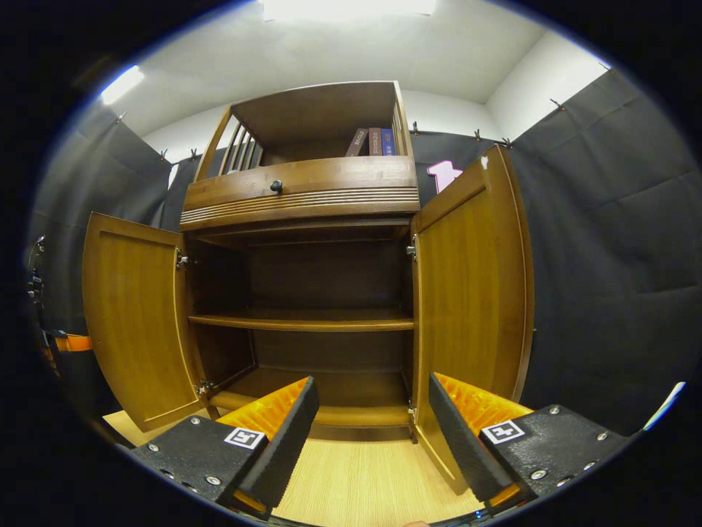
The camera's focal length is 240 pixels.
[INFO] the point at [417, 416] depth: 38 centimetres
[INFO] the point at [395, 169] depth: 44 centimetres
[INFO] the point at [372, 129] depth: 71 centimetres
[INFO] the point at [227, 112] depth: 56 centimetres
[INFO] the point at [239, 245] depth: 73 centimetres
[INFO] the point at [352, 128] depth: 82 centimetres
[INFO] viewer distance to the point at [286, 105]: 65 centimetres
